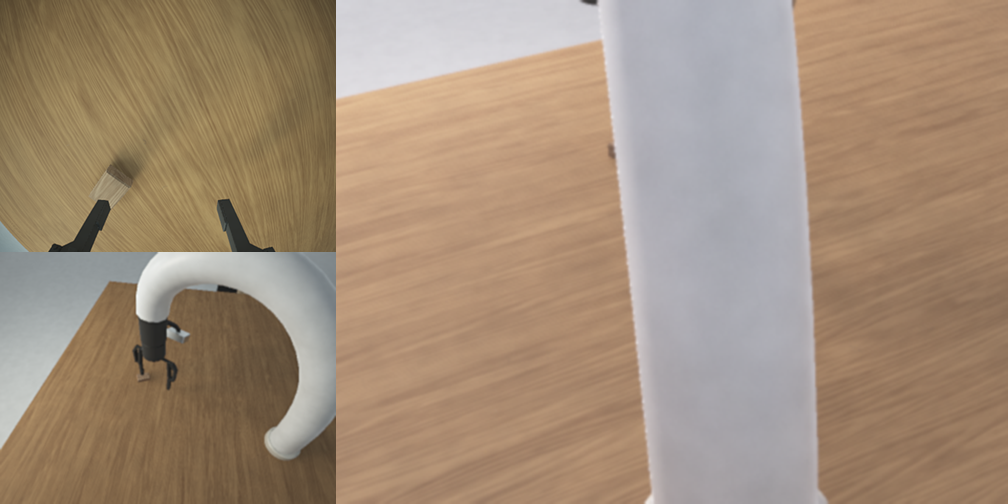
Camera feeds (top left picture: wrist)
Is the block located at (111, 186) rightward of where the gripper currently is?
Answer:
no
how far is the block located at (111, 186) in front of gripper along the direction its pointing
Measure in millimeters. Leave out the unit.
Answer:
13
